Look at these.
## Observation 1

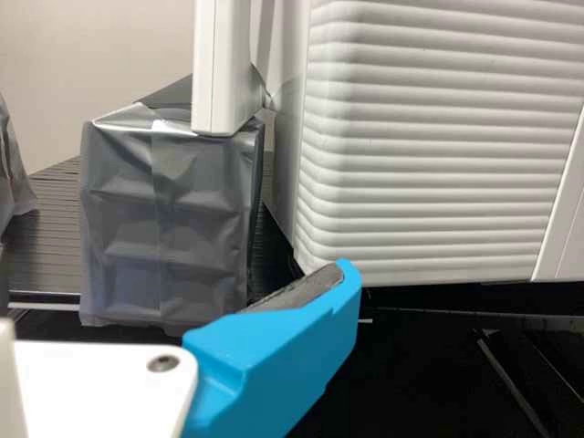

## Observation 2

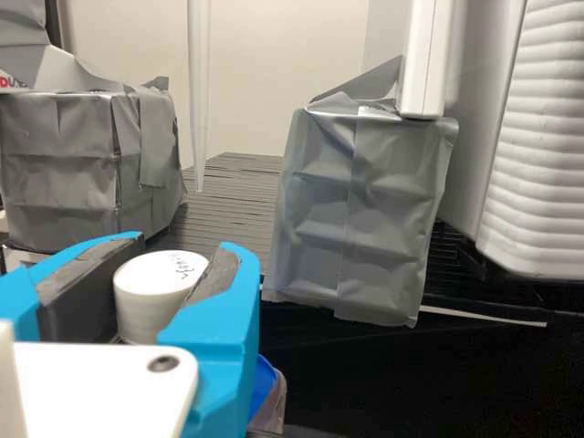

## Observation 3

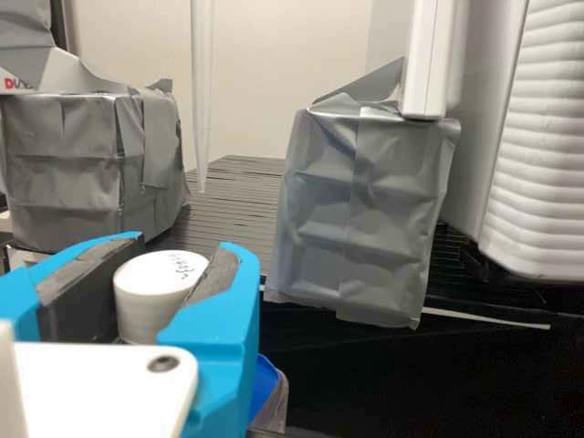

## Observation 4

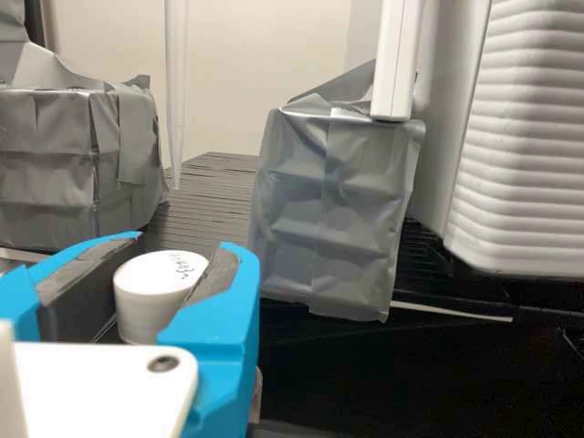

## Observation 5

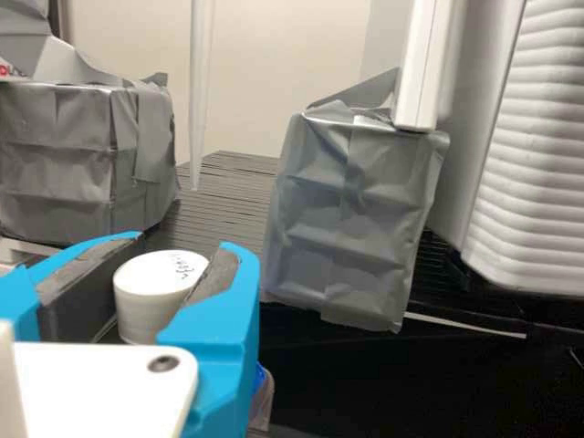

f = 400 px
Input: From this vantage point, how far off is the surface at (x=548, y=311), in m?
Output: 0.271m
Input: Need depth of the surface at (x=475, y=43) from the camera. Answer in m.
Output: 0.239m
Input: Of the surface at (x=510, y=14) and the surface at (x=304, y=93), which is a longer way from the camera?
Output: the surface at (x=304, y=93)
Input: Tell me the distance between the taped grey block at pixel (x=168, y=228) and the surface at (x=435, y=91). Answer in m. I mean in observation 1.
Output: 0.145m
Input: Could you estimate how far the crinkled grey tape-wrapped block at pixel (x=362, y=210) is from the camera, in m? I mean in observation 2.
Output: 0.219m
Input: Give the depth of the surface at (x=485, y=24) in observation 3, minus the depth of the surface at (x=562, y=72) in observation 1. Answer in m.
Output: 0.052m
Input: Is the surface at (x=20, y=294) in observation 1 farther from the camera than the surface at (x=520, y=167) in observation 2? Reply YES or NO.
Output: YES
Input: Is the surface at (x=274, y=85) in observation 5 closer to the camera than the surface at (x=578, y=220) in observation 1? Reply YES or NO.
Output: NO
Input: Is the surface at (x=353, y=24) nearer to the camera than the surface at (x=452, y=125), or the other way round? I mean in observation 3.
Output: the surface at (x=452, y=125)
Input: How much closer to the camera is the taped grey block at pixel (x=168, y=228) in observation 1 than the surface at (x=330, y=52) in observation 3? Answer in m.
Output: 0.586m
